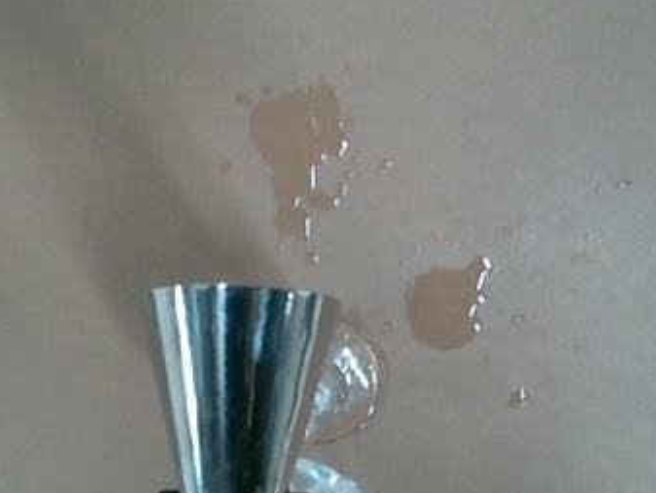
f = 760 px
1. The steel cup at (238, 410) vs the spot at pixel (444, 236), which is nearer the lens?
steel cup at (238, 410)
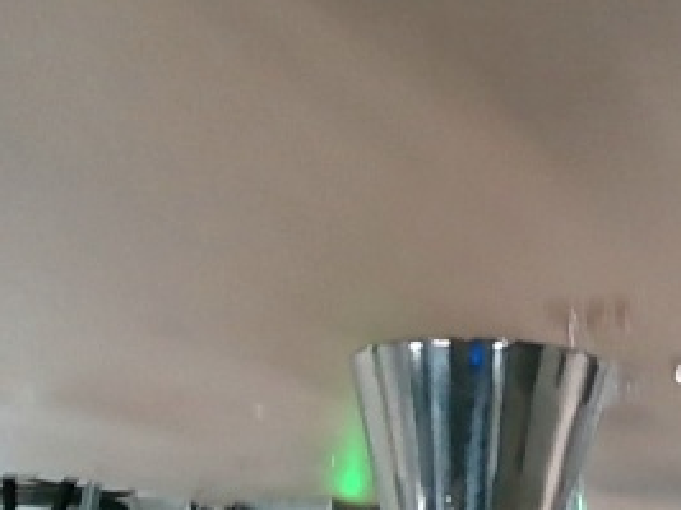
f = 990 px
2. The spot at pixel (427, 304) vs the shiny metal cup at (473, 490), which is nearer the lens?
shiny metal cup at (473, 490)
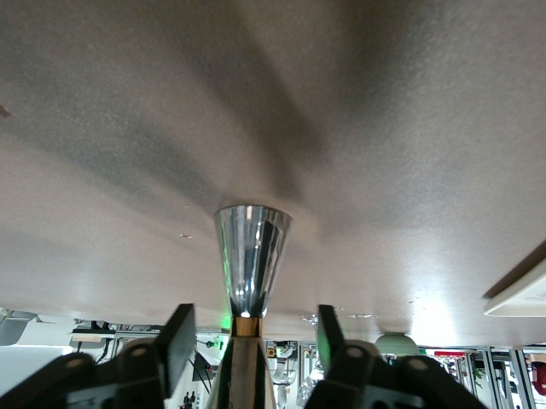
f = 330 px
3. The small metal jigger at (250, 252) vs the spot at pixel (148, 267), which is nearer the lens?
small metal jigger at (250, 252)
